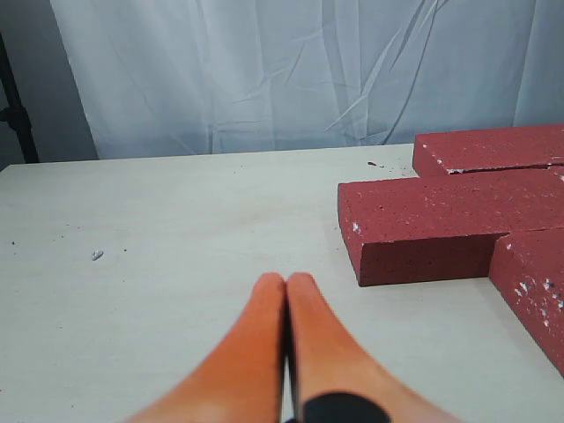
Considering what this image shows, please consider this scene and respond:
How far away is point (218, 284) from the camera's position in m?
0.418

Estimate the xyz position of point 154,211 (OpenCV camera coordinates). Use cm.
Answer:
(-15.8, 2.5, 54.7)

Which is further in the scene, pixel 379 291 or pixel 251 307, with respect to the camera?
pixel 379 291

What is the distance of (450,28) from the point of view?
0.662m

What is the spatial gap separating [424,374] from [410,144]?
43.7cm

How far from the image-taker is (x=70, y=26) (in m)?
0.665

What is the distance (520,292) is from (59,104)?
2.338 ft

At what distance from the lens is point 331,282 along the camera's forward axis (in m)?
0.412

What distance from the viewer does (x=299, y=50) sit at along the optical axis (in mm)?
673

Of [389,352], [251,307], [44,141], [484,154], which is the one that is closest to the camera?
[251,307]

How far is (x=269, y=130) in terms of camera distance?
735 mm

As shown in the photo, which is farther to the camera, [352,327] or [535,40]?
[535,40]

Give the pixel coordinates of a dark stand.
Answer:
(16,106)

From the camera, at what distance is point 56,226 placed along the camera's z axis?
20.80 inches

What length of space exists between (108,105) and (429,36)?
1.717ft

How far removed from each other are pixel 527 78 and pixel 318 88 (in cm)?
33.4

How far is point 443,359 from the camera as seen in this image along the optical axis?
33.0 centimetres

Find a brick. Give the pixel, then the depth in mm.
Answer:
(432, 231), 395 mm

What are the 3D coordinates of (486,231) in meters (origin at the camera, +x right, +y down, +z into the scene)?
(0.185, 0.035, 0.391)
